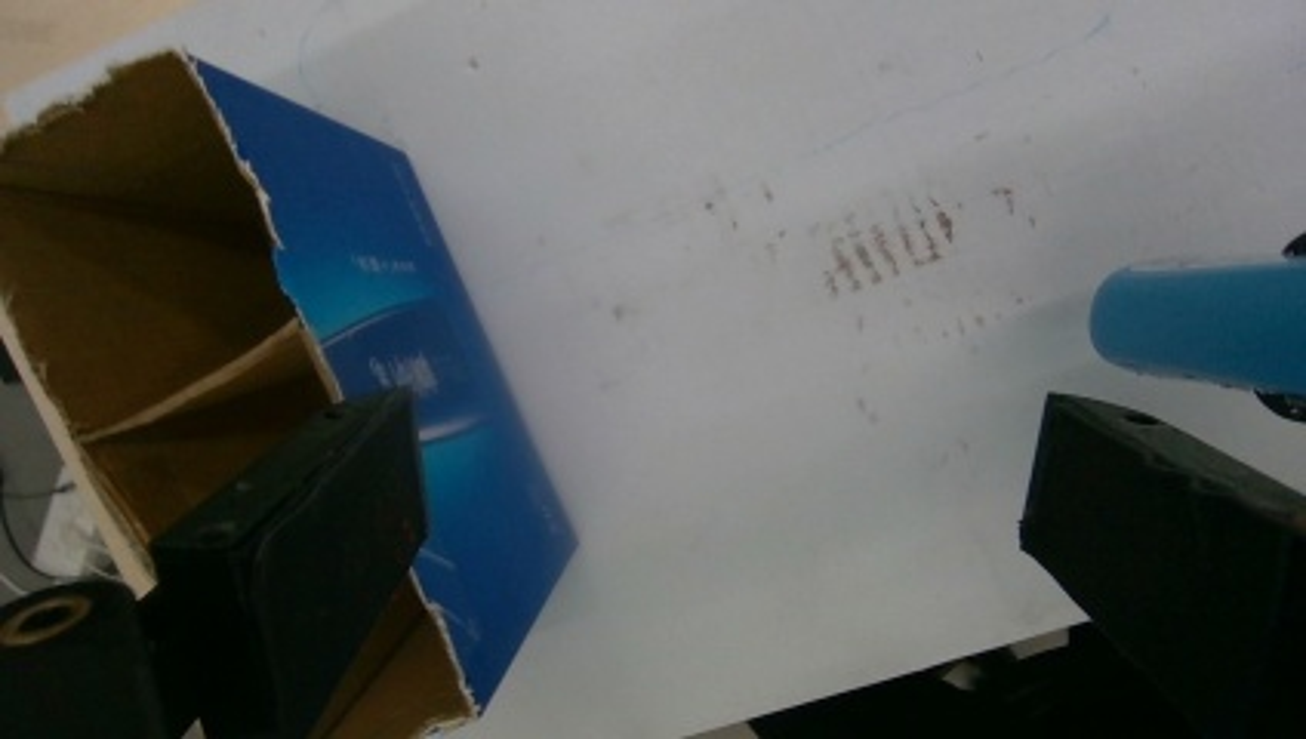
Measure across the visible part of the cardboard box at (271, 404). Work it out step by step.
Actual size ≈ 18.2 cm
Endpoints: (93, 493), (470, 305)
Size in pixels = sqrt((470 - 93)^2 + (493 - 305)^2) = 421 px
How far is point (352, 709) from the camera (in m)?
0.29
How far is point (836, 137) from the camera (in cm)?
35.1
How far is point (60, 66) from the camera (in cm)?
39.2
